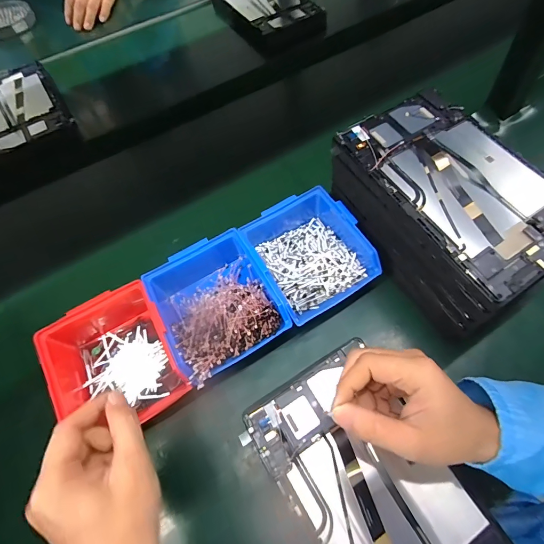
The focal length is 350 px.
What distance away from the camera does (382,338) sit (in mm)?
406

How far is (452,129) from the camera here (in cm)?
37.1

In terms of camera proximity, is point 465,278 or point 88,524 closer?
point 88,524

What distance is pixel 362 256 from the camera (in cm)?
42.3

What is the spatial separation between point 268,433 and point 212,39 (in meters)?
1.801

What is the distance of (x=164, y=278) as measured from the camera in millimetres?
474

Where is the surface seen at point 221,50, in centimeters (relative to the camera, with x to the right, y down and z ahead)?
(-22.8, -103.8, 160.6)

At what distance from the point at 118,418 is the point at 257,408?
134 millimetres

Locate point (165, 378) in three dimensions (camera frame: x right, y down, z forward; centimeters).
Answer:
(-11.6, 11.7, 40.1)

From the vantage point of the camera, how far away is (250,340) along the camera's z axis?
0.385 metres

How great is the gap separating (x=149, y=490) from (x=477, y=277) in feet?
1.035

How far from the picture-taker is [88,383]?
1.352 feet

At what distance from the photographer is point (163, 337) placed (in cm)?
37.4

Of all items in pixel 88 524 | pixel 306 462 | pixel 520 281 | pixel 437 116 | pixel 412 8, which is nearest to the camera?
pixel 88 524

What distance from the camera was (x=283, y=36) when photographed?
0.710 meters

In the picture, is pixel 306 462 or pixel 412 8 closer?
pixel 306 462

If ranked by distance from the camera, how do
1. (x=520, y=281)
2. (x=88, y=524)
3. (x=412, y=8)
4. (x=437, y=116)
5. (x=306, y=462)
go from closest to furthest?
(x=88, y=524) → (x=520, y=281) → (x=306, y=462) → (x=437, y=116) → (x=412, y=8)

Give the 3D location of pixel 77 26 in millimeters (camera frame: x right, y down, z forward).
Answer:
(-420, -537, 780)

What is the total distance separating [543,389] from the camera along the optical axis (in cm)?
30.0

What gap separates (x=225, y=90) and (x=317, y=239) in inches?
20.33

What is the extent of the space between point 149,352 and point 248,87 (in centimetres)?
63.8

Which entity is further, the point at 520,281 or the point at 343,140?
the point at 343,140

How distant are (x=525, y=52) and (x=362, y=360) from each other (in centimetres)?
51.2
